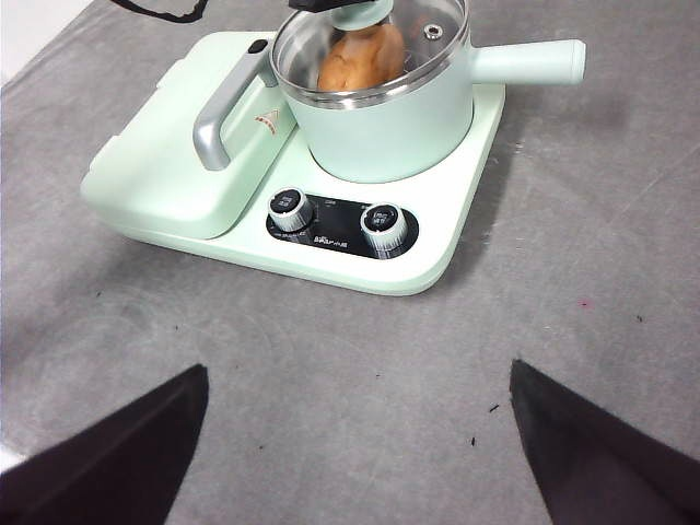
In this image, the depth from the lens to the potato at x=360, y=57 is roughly 37.7 centimetres.
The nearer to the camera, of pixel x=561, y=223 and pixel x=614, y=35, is pixel x=561, y=223.
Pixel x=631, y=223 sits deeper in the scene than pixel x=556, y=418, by 29.8 centimetres.
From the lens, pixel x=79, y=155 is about 64.8 centimetres away.
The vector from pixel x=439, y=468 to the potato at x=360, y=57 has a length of 30.2 centimetres.
